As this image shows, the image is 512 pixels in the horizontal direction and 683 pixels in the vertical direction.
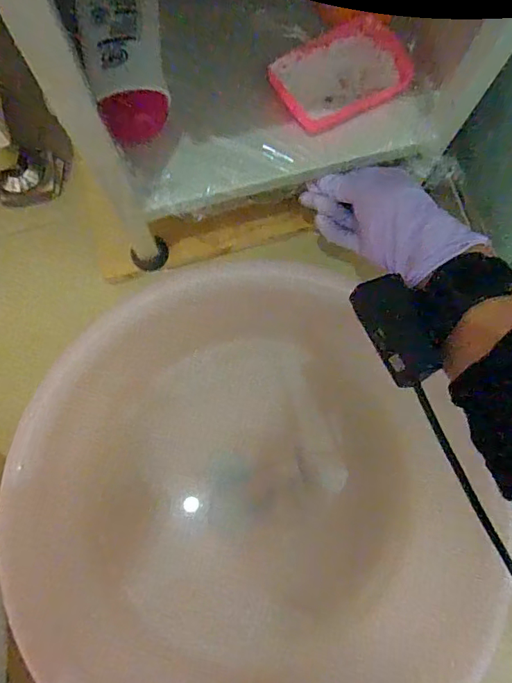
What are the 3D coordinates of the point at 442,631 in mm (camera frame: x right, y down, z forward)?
(146, 227, 376)

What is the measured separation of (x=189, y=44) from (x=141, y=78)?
0.053m

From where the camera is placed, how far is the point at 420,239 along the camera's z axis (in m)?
0.332

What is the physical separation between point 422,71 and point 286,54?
0.119 meters

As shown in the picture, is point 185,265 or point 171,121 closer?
point 171,121

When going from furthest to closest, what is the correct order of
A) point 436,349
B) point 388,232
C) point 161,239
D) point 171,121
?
1. point 161,239
2. point 171,121
3. point 388,232
4. point 436,349

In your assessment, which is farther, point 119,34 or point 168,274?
point 168,274

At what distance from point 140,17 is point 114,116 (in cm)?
8.7

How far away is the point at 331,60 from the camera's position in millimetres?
412

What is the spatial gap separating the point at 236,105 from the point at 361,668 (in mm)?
480

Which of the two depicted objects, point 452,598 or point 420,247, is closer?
point 420,247

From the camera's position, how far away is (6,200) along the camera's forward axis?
0.532 m

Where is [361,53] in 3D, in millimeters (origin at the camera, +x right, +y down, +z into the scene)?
(91, -248, 414)

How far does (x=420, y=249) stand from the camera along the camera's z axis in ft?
1.082

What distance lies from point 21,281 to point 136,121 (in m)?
0.247

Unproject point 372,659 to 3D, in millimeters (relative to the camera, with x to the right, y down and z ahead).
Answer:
(96, 261, 395)

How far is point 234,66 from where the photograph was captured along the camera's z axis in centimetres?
40.6

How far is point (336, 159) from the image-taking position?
0.406 meters

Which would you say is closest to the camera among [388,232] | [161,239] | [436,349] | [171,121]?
[436,349]

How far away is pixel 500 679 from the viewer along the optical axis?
1.542ft

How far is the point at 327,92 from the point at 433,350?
9.79 inches

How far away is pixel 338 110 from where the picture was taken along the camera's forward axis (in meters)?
0.411

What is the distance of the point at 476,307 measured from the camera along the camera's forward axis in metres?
0.290
